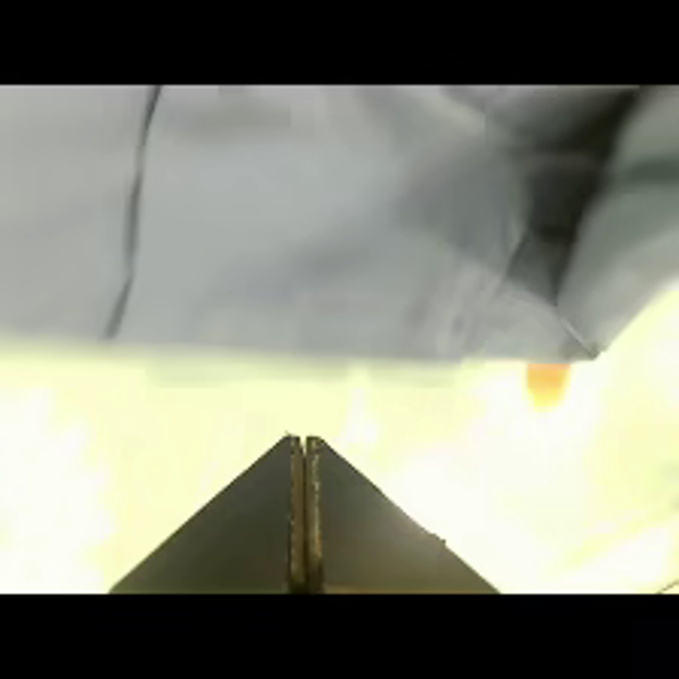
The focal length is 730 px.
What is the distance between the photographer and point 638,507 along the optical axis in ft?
1.568

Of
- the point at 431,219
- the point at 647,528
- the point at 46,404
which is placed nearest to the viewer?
the point at 46,404

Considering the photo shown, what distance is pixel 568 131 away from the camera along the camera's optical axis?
1.260ft

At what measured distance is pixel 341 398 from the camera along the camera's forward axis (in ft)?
1.099

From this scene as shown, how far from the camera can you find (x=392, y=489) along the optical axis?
14.16 inches

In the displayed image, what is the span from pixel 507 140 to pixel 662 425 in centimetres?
23.3

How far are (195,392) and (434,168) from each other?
154 millimetres

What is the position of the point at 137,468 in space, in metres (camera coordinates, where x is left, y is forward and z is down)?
(0.070, 0.287, 0.046)

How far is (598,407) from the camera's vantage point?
43.9cm

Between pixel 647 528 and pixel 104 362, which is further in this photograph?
pixel 647 528

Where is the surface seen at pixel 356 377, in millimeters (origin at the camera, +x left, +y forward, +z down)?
(-18, 338, 12)

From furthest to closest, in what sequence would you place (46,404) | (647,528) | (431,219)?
(647,528)
(431,219)
(46,404)

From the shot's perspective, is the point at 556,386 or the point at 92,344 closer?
the point at 92,344

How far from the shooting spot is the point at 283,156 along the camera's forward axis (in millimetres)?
300

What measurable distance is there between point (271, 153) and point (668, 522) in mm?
386

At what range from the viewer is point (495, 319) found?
1.251 ft

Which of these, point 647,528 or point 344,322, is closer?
point 344,322

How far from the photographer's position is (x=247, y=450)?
312mm

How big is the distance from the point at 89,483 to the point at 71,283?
0.251ft

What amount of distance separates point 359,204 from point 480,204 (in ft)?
0.242

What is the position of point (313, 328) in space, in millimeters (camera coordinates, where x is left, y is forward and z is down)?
(1, 322, -10)

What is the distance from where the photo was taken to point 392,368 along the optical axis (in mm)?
349

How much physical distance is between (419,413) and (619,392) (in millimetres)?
160
